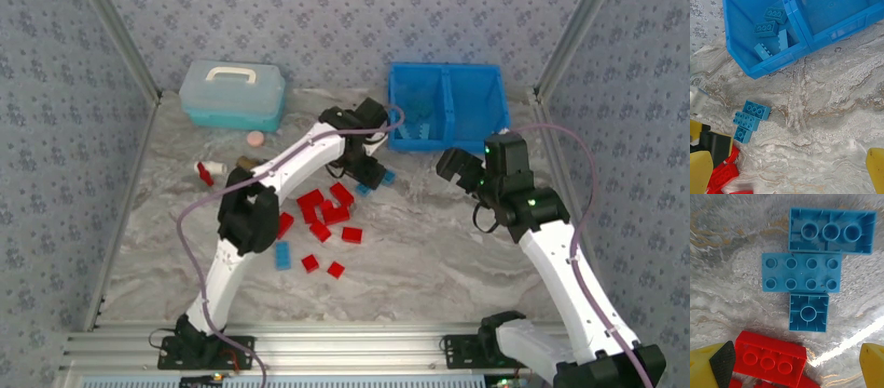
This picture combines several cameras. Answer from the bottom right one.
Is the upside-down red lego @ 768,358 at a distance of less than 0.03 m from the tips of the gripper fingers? no
